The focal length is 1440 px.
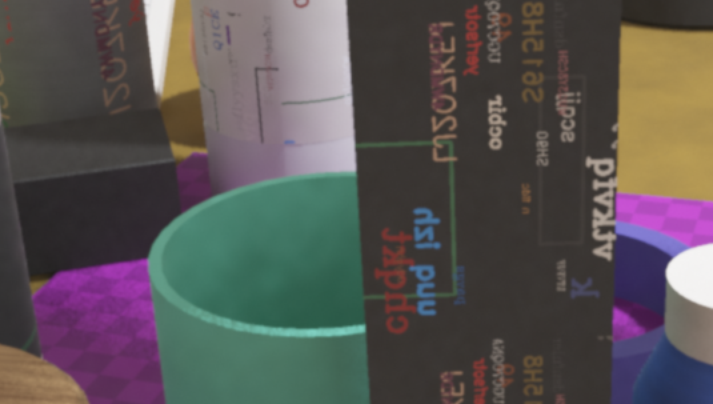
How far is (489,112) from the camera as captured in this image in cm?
23.7

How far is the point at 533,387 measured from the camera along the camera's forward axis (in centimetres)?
25.9

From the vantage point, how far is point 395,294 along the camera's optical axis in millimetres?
252

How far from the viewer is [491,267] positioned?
0.817 feet

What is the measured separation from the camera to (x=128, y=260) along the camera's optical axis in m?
0.527

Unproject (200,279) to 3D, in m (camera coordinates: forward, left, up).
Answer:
(0.367, 0.040, -0.020)

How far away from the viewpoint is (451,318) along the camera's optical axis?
0.254m

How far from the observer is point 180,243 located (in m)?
0.356

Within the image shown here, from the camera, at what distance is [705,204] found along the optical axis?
1.787 ft
